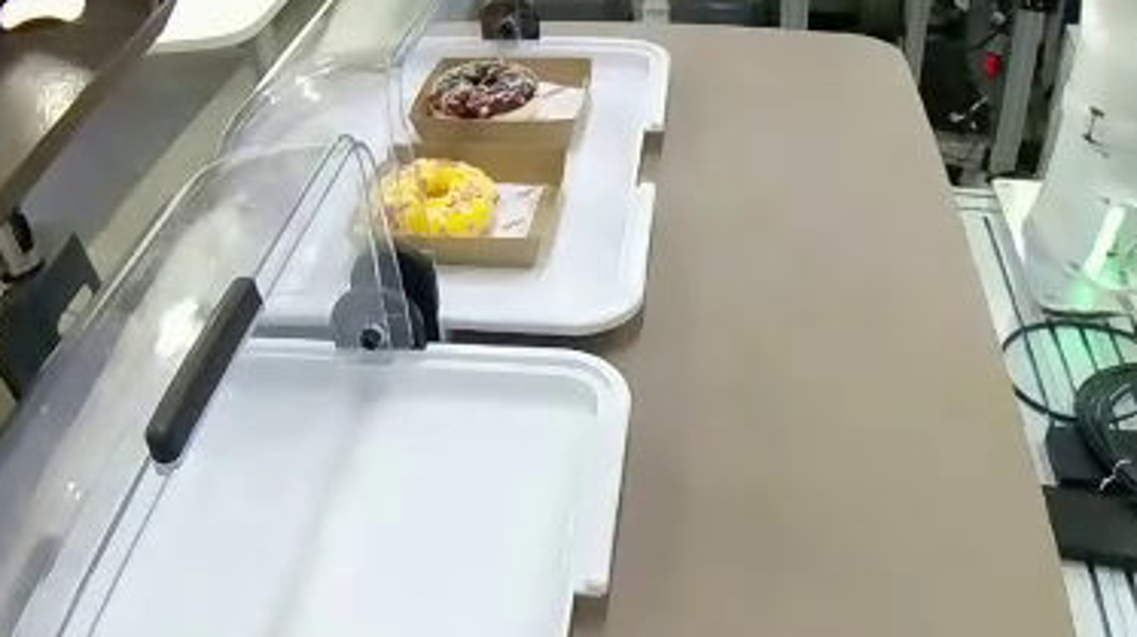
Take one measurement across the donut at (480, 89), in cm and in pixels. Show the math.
Actual span ≈ 9.0 cm
Edge pixels: (434, 88), (538, 88)
Span in pixels = 538 - 434 = 104 px
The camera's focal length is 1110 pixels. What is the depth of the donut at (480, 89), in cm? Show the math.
Depth = focal length · actual span / span in pixels = 1110 · 9.0 / 104 = 96.1 cm
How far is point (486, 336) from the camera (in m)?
0.704
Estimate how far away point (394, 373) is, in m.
0.659
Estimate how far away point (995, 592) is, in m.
0.555
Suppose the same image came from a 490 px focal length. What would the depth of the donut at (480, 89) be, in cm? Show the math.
Depth = focal length · actual span / span in pixels = 490 · 9.0 / 104 = 42.4 cm
